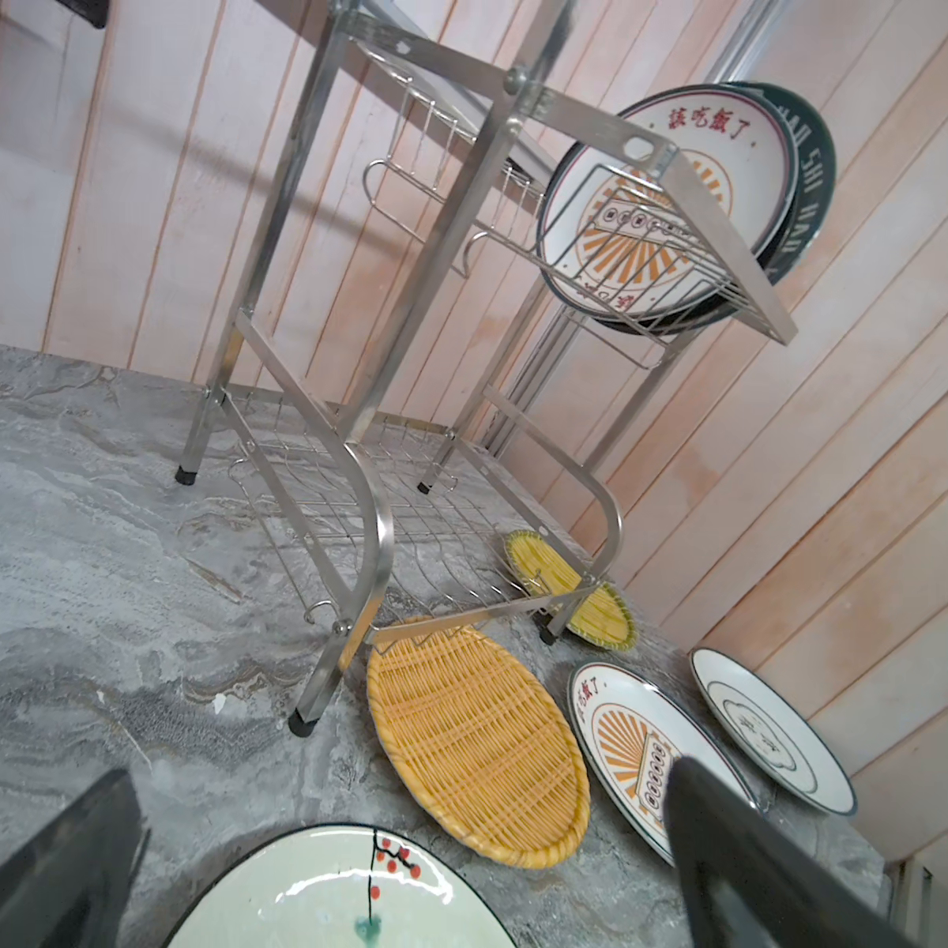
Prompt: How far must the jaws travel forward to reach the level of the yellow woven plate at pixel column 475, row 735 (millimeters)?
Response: 204

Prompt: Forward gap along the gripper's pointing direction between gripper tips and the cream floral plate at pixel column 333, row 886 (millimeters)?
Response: 86

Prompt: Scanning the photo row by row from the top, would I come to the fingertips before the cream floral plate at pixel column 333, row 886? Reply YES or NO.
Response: YES.

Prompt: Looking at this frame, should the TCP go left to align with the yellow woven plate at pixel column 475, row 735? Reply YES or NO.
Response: NO.

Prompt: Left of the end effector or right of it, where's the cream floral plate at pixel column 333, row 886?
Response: left

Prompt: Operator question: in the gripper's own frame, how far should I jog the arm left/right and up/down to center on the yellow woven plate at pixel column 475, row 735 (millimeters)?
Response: right: 58; down: 230

